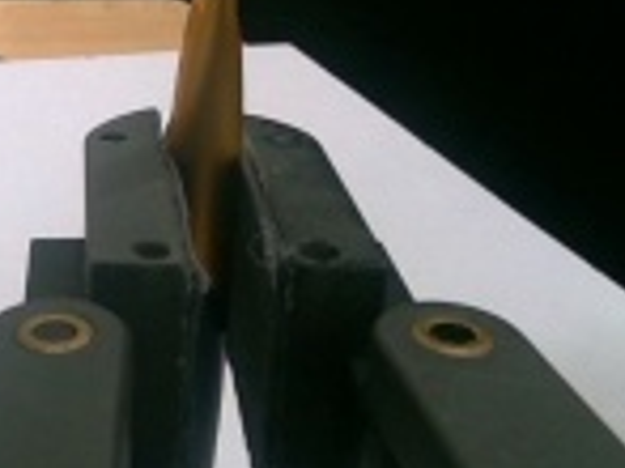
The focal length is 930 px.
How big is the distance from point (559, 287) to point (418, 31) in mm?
823

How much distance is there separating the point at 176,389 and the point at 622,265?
120.0 cm

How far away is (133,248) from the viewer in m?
0.08

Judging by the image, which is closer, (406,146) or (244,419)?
(244,419)

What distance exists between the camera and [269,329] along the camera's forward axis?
0.08 meters

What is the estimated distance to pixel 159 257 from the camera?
84 millimetres

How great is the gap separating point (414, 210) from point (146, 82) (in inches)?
6.51

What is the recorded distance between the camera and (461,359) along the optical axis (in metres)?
0.08

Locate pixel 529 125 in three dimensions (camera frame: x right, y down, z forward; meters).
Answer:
(0.267, -0.140, 1.255)

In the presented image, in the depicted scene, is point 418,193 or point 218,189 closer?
point 218,189

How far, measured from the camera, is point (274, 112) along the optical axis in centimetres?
55.8

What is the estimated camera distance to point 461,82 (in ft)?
4.23

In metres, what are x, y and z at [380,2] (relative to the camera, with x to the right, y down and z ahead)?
(0.091, -0.325, 1.329)

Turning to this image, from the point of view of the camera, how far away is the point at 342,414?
0.09 metres

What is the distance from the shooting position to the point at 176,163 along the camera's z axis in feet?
0.33

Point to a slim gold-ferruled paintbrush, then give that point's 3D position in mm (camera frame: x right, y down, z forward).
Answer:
(210, 78), at (-11, -17, 100)

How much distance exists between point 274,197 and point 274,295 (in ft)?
0.04
